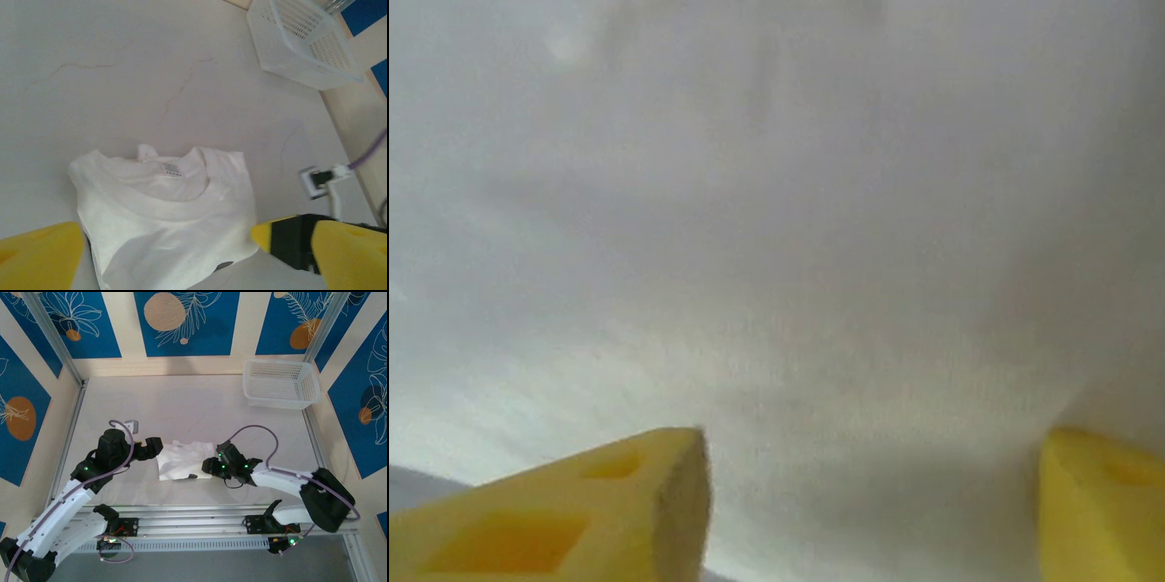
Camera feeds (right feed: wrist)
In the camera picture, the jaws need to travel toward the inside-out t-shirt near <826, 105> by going up.
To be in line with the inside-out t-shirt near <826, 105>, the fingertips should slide 6 millimeters left.
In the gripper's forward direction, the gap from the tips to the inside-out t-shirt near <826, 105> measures 24 millimeters.
